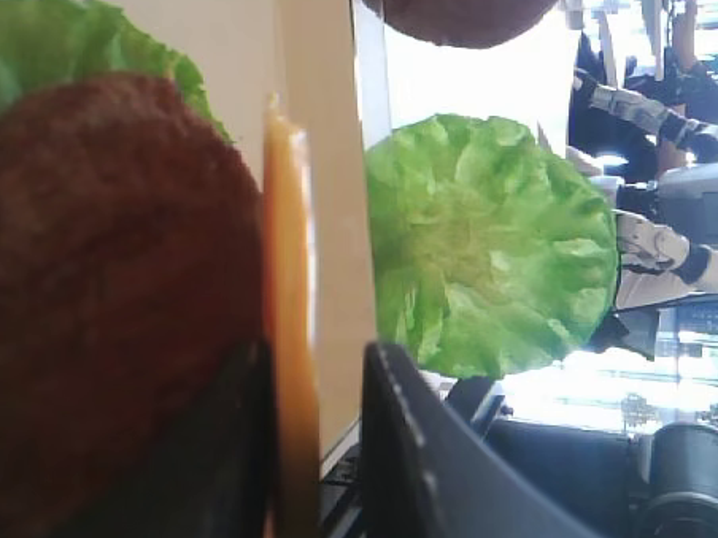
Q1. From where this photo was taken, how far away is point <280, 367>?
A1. Looks like 10.2 cm.

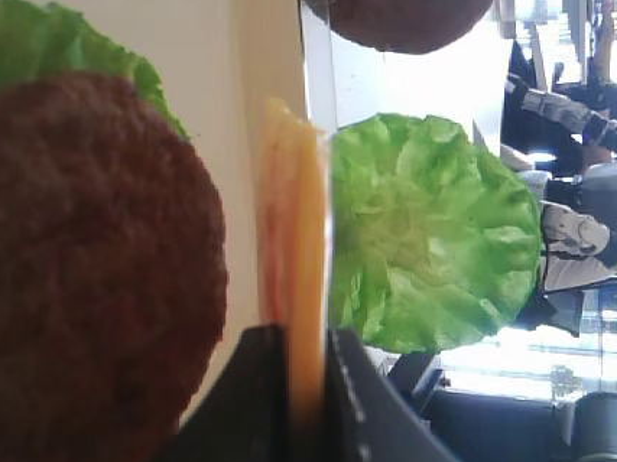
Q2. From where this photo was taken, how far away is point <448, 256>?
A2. Looks like 32.9 cm.

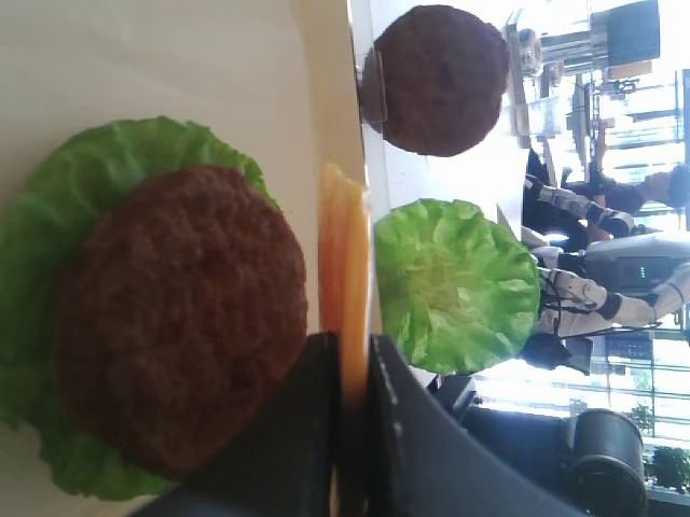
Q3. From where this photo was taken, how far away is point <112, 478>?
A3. Looks like 15.0 cm.

